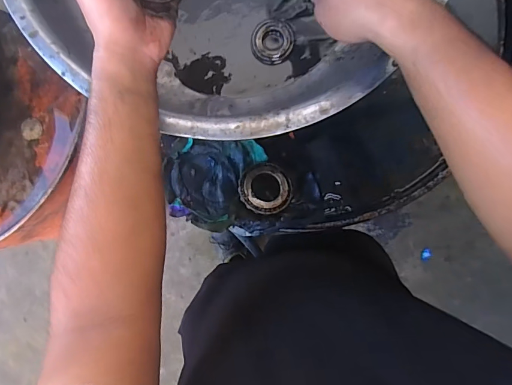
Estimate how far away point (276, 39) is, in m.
0.510
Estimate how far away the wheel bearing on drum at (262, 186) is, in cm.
49.4
